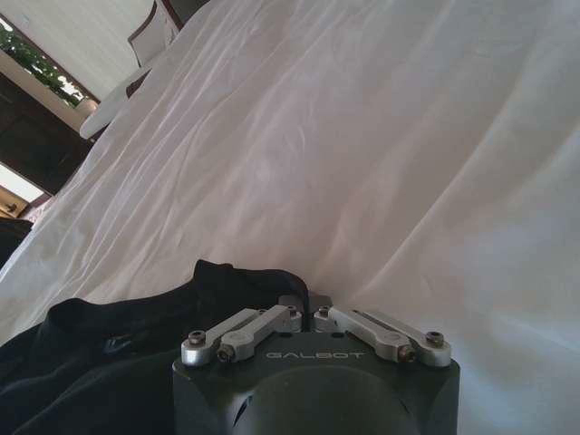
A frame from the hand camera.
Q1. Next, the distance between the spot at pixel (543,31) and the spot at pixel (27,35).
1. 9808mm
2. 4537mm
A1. 2

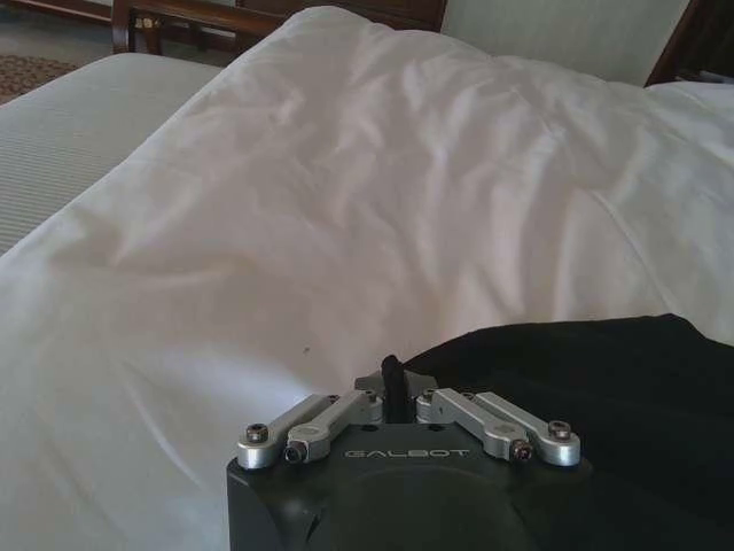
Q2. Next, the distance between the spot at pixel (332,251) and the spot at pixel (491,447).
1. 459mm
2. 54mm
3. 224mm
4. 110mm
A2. 3

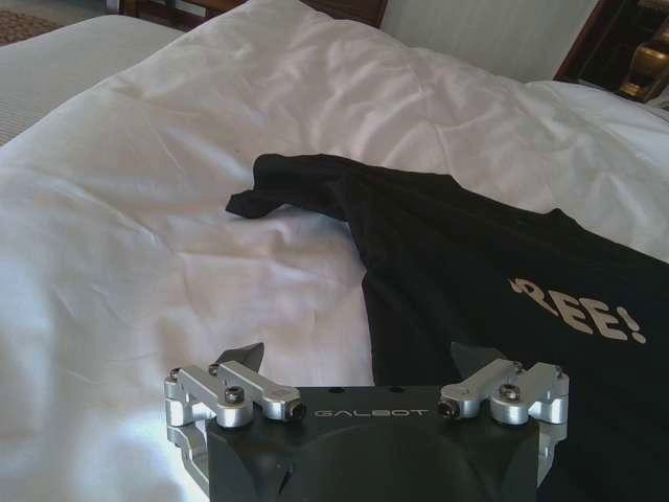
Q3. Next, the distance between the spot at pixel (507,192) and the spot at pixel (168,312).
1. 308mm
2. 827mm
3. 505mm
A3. 3

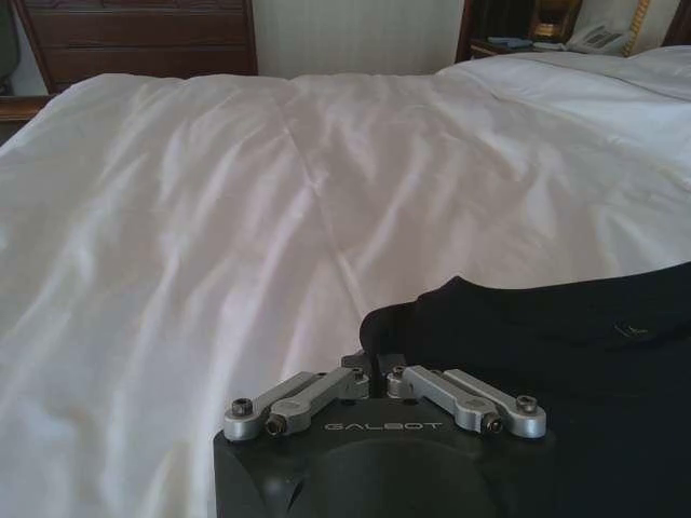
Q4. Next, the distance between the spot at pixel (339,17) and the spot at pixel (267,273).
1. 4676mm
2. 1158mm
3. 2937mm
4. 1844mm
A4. 3

